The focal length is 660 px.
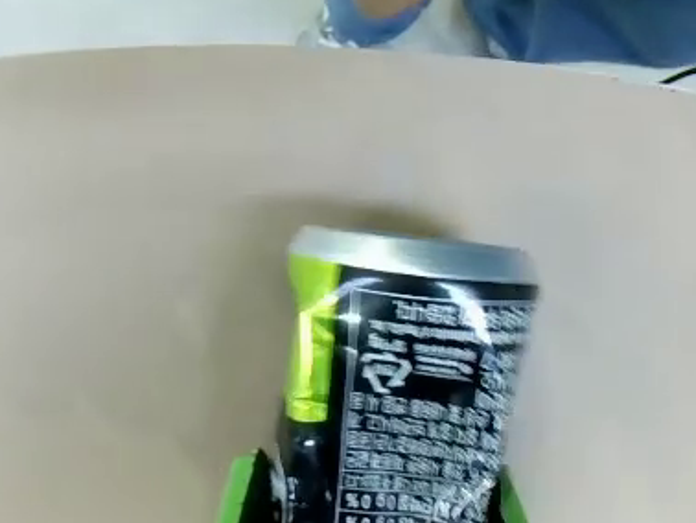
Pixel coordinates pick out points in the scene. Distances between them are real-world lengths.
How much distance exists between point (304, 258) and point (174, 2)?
0.86 meters

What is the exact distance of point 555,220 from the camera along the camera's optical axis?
159mm

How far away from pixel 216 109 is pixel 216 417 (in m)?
0.07

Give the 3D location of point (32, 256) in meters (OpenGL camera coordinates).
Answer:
(-0.074, 0.003, -0.144)

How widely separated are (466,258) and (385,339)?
2.1 centimetres

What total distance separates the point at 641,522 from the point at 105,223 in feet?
0.54

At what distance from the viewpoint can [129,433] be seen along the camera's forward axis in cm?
14.9

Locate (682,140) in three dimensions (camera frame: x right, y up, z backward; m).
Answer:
(0.090, 0.035, -0.164)

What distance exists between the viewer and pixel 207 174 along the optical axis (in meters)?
0.15

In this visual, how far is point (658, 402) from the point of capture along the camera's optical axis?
16.5 cm

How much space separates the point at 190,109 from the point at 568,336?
10.7 centimetres

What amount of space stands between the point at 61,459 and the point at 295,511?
6.5cm

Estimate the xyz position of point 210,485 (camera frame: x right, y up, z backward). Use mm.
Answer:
(-34, -54, -153)

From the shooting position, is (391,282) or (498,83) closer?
(391,282)

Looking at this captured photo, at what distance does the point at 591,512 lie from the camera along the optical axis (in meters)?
0.16

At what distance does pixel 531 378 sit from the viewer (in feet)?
0.53

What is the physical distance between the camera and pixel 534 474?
0.16 meters

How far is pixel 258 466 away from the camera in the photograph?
0.14 metres

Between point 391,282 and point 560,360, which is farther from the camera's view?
point 560,360

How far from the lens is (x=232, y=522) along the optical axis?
119mm
